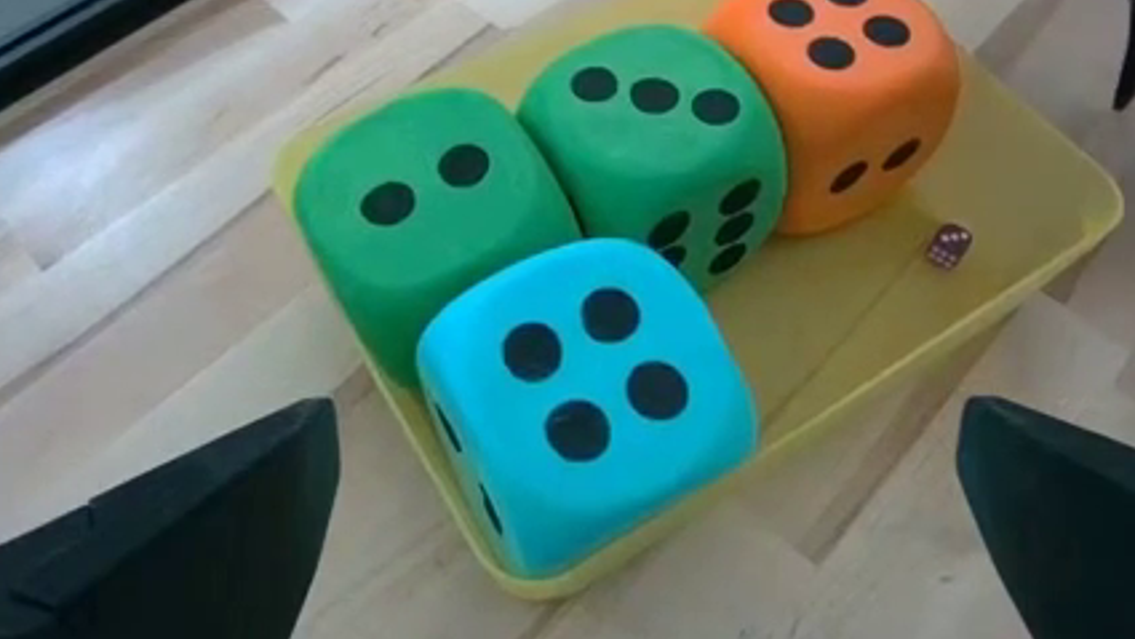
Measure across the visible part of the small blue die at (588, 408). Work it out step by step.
True size ≈ 7.9 cm
Edges: (506, 271), (651, 514)
Size in pixels = √((651 - 506)² + (514 - 271)²) = 283 px
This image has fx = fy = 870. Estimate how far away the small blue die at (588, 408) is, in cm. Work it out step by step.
Distance from the camera = focal length · true size / size in pixels = 870 · 7.9 / 283 = 24.3 cm
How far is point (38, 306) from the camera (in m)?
0.350
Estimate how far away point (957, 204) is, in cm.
37.7
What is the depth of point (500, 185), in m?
0.277
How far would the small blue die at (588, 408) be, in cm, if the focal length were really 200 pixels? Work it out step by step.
Distance from the camera = focal length · true size / size in pixels = 200 · 7.9 / 283 = 5.6 cm
